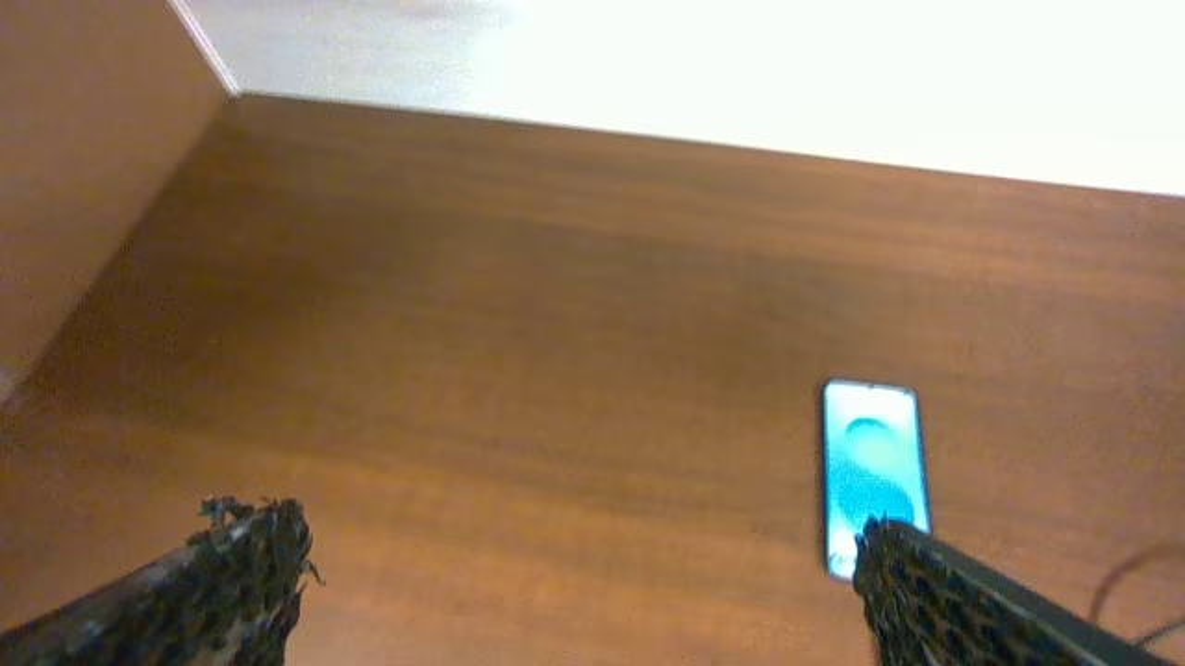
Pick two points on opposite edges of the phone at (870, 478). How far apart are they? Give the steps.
Actual size ≈ 7.8 cm
Opposite edges: (824, 480), (924, 476)
Size in the image = √((924 - 824)² + (480 - 476)²) = 100 px
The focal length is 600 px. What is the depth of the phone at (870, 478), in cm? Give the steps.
Distance from the camera = focal length · actual size / size in the image = 600 · 7.8 / 100 = 46.8 cm
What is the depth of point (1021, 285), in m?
0.567
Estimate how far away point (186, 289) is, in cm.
57.9
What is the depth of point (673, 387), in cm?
51.8
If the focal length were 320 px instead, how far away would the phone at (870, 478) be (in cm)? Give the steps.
Distance from the camera = focal length · actual size / size in the image = 320 · 7.8 / 100 = 25.0 cm
